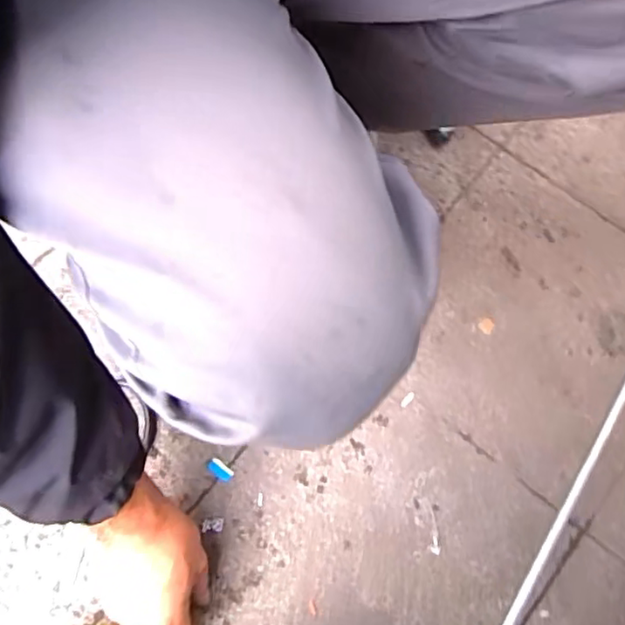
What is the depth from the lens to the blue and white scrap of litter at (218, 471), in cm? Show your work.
Edge pixels: (208, 461), (230, 480)
Actual size parallel to the image plane ≈ 2.9 cm
Size in the image = √((230 - 208)² + (480 - 461)²) = 29 px
Focal length ≈ 620 px
Distance from the camera = focal length × actual size / size in the image = 620 × 2.9 / 29 = 62.0 cm
